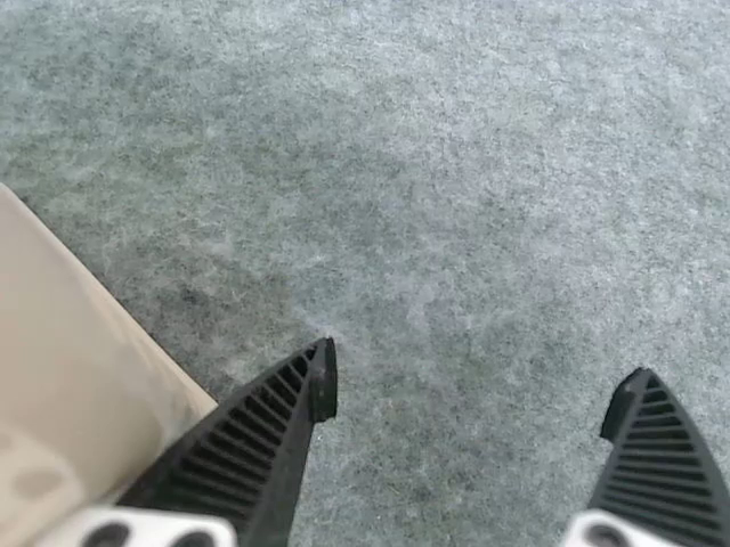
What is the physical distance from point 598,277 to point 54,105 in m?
0.215

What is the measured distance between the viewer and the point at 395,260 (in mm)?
191

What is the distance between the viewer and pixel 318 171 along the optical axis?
199mm

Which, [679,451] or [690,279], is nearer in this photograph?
[679,451]

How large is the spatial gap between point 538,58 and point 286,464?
21.6 centimetres

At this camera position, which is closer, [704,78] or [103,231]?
[103,231]

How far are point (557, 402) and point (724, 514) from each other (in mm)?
105

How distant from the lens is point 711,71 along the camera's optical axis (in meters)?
0.254

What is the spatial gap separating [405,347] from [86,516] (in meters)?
0.120

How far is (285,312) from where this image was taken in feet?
0.583

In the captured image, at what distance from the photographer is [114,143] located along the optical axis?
0.623 feet

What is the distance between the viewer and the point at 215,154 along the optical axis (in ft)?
0.638

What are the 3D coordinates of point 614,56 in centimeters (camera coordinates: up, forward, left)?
(10.1, 24.7, -12.0)

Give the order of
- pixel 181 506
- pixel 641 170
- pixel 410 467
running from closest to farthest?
1. pixel 181 506
2. pixel 410 467
3. pixel 641 170

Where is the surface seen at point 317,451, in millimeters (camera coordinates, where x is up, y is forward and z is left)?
(-58, 164, 14)

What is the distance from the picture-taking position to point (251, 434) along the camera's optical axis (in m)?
0.097

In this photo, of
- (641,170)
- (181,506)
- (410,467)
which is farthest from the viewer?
(641,170)

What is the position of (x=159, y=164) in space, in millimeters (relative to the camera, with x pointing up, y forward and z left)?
(38, 190, 73)

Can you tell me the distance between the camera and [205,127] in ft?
0.650

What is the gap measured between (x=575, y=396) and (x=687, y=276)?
73 millimetres

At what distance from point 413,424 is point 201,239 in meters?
0.096

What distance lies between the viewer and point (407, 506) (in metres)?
0.163

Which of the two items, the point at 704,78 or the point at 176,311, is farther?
the point at 704,78
